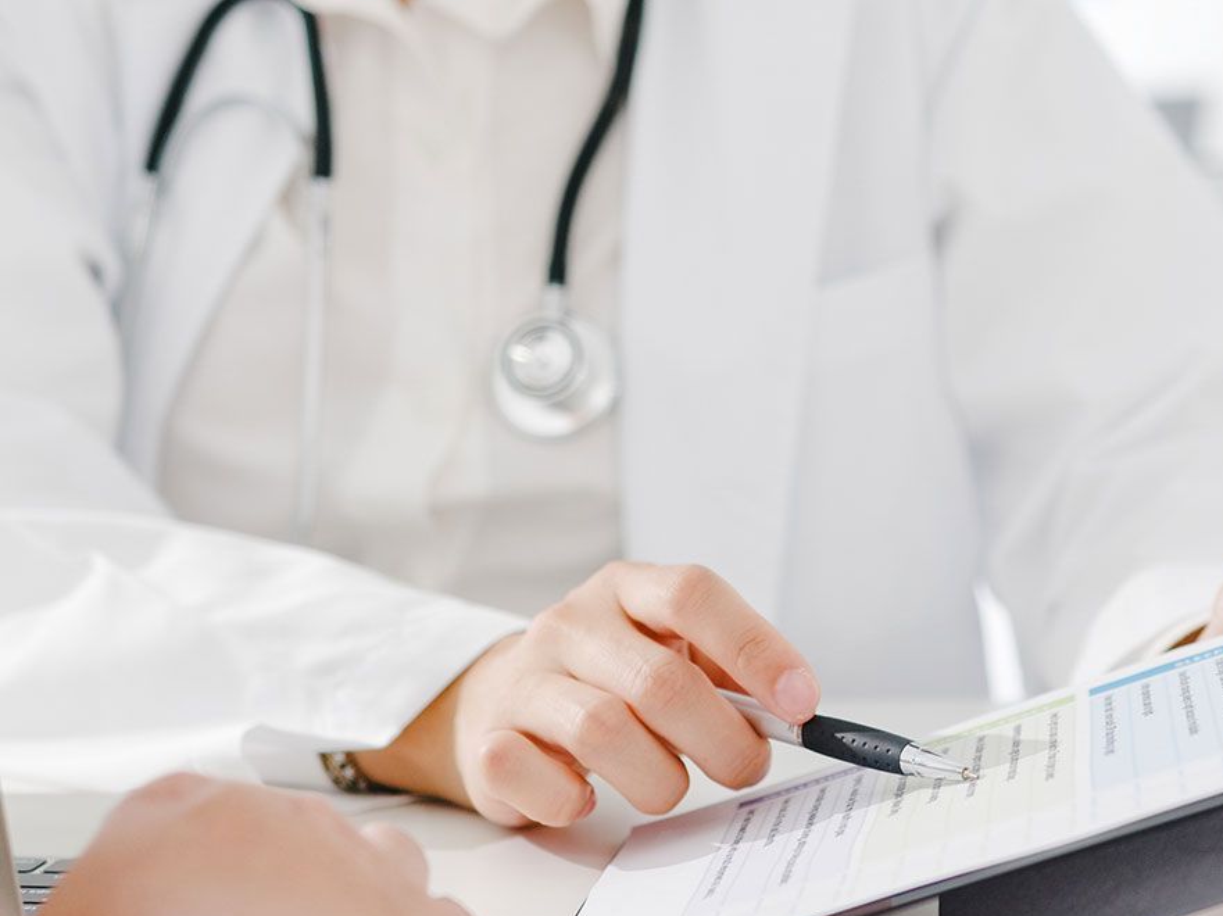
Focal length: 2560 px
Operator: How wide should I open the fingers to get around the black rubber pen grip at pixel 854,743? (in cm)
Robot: 1.2 centimeters, roughly.
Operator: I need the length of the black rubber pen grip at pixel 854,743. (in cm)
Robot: That's around 3.1 centimeters.
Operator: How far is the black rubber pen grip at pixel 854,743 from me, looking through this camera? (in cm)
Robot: The depth is 76.8 centimeters.
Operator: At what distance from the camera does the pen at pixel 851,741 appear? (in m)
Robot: 0.769 meters or so.
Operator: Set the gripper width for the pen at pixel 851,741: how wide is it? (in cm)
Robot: I'd estimate 1.2 centimeters.
